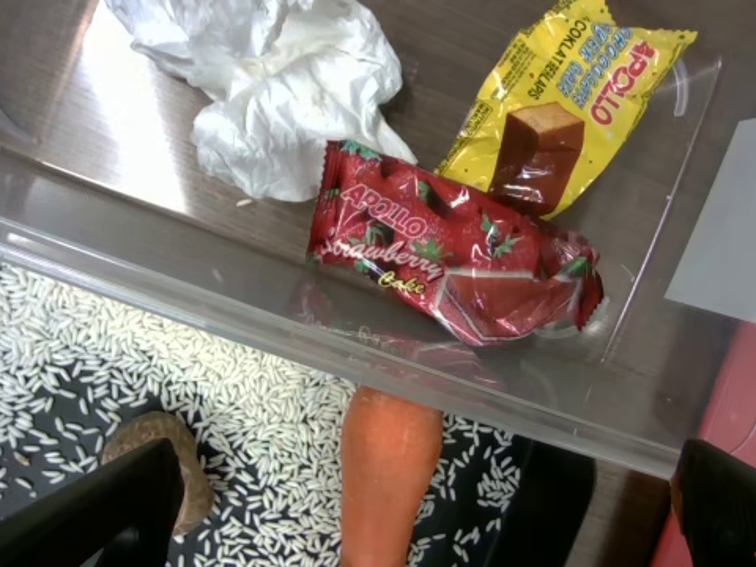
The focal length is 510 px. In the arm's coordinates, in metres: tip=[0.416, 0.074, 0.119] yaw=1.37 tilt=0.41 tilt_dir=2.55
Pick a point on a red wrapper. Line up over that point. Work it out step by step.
Red wrapper: pixel (485, 266)
Where the gripper would land: (404, 402)
Offset right in the image ≈ 0.035 m
Offset up in the image ≈ 0.033 m
Image right, in the arm's axes = (cos(yaw), sin(yaw)) = (cos(1.37), sin(1.37)) = (0.199, 0.980)
Image up, in the arm's axes = (-sin(yaw), cos(yaw)) = (-0.980, 0.199)
Move = offset right * image right + offset up * image up = 0.035 * (0.199, 0.980) + 0.033 * (-0.980, 0.199) = (-0.025, 0.041) m
New position = tip + move = (0.416, 0.074) + (-0.025, 0.041) = (0.391, 0.115) m
Length of the move = sqrt((-0.025)^2 + 0.041^2) = 0.048 m
Lined up already (within 0.02 m)? 0.048 >= 0.02, so no
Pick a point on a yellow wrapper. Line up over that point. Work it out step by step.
Yellow wrapper: pixel (577, 76)
Where the gripper would land: (404, 402)
Offset right in the image ≈ 0.068 m
Offset up in the image ≈ 0.103 m
Image right, in the arm's axes = (cos(yaw), sin(yaw)) = (cos(1.37), sin(1.37)) = (0.199, 0.980)
Image up, in the arm's axes = (-sin(yaw), cos(yaw)) = (-0.980, 0.199)
Move = offset right * image right + offset up * image up = 0.068 * (0.199, 0.980) + 0.103 * (-0.980, 0.199) = (-0.087, 0.087) m
New position = tip + move = (0.416, 0.074) + (-0.087, 0.087) = (0.329, 0.161) m
Length of the move = sqrt((-0.087)^2 + 0.087^2) = 0.123 m
Lined up already (within 0.02 m)? 0.123 >= 0.02, so no
